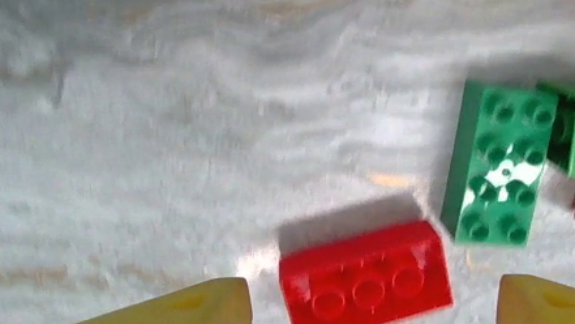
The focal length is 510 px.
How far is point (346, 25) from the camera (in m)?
0.196
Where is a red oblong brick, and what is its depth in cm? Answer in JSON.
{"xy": [365, 281], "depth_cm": 19.9}
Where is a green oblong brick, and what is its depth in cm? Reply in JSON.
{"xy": [502, 163], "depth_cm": 19.8}
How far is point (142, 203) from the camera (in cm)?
19.8
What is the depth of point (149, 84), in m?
0.189
